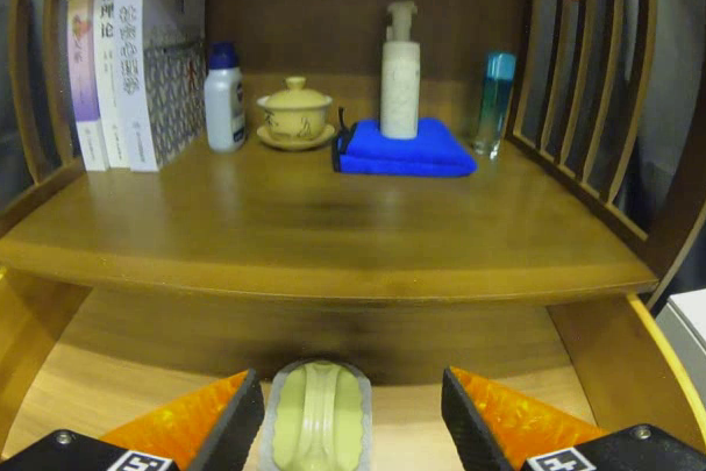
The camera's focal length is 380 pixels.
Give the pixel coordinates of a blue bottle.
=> (494, 99)
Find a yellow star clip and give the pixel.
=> This image doesn't seem to have a yellow star clip in it.
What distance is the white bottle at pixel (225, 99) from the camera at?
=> about 36.2 cm
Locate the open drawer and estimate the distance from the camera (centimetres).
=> (61, 387), 22.4 cm
